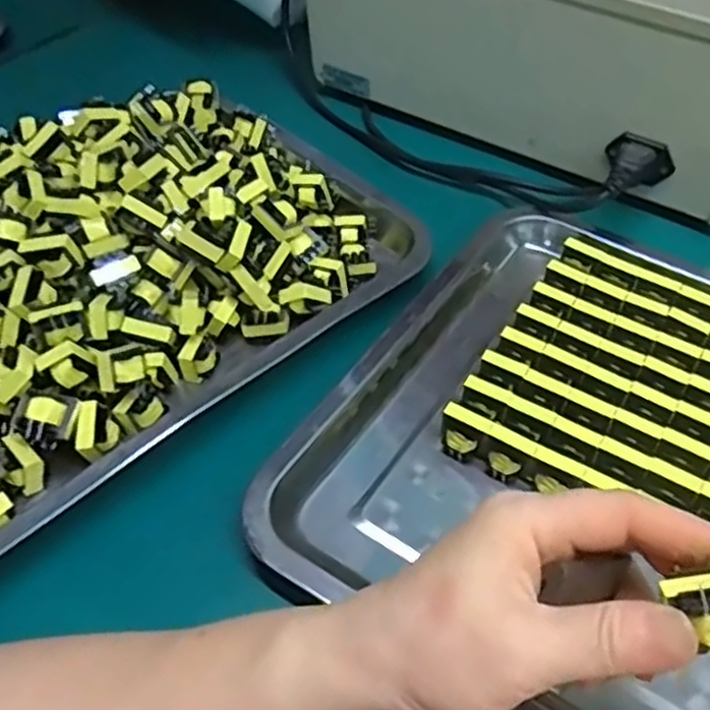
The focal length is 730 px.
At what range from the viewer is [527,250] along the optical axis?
1.505 ft

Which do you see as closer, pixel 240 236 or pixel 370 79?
pixel 240 236

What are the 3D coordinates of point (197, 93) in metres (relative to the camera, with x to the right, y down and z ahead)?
(-0.111, -0.187, 0.531)

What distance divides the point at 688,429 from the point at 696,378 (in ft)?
0.109

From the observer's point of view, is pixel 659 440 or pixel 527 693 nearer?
pixel 527 693

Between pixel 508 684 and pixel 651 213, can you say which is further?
pixel 651 213

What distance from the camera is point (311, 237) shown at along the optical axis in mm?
441

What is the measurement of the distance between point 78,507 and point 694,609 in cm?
26.0

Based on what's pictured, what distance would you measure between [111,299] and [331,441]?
0.445 ft

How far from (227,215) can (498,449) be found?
198 millimetres

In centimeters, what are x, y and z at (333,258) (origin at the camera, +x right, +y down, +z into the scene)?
(-1.2, -5.7, 43.7)

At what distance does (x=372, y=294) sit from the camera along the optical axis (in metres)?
0.423

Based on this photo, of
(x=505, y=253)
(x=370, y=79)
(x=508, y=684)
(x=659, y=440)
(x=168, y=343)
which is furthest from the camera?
(x=370, y=79)

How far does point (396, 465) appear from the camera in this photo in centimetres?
36.5

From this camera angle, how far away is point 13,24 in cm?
64.4

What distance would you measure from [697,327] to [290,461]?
23.6 cm

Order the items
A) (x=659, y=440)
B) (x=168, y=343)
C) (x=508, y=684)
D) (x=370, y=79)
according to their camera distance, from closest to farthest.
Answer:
1. (x=508, y=684)
2. (x=659, y=440)
3. (x=168, y=343)
4. (x=370, y=79)

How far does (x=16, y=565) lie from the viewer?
1.076 ft

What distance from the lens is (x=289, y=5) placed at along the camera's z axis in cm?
59.6

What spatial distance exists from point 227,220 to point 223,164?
77 mm

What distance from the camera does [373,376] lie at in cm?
38.6

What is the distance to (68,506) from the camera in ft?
1.103

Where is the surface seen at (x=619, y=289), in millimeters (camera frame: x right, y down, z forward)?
(156, -39, 414)
